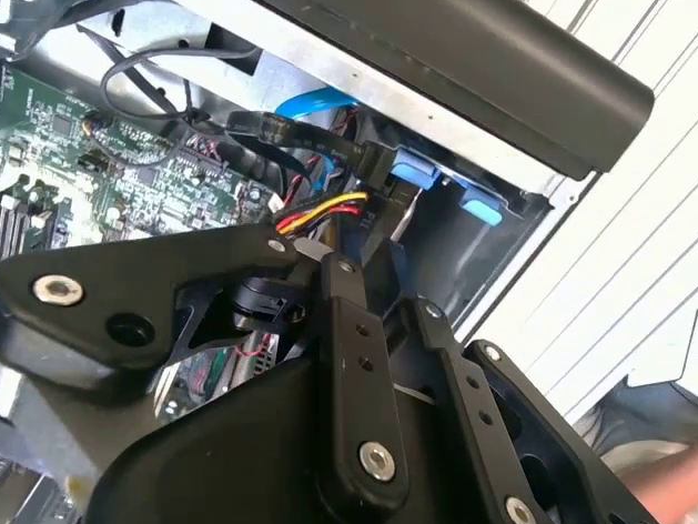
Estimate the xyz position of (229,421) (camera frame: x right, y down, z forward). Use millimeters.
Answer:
(-18, 24, 67)

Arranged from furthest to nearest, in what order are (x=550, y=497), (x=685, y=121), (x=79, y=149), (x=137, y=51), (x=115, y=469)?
(x=685, y=121)
(x=79, y=149)
(x=137, y=51)
(x=550, y=497)
(x=115, y=469)

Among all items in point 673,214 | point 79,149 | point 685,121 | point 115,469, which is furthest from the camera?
point 673,214

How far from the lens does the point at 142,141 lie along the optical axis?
0.292 meters

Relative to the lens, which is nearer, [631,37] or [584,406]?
[631,37]

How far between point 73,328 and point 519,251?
155mm

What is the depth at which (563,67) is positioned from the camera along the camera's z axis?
0.141 metres

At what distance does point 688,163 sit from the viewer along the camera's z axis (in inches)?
13.32

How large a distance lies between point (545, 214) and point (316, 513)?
0.143 meters

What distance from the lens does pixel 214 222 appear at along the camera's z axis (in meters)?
0.322

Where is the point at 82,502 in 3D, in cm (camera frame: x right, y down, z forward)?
(-3.5, 3.2, 5.7)

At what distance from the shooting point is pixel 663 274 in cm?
38.6

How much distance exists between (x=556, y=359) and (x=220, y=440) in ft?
1.424

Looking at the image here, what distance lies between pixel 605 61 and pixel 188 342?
0.156 meters

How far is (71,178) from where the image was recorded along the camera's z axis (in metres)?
0.302

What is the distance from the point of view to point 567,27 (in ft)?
0.963

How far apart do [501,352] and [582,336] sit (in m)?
0.357

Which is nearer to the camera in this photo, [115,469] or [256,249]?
[115,469]

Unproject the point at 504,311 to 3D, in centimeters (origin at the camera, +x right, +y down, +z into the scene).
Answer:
(14.1, 4.5, 39.9)

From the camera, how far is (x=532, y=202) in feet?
0.579

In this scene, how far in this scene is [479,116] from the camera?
14.5 cm

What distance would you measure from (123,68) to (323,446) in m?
0.201

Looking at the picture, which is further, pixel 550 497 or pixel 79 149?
pixel 79 149
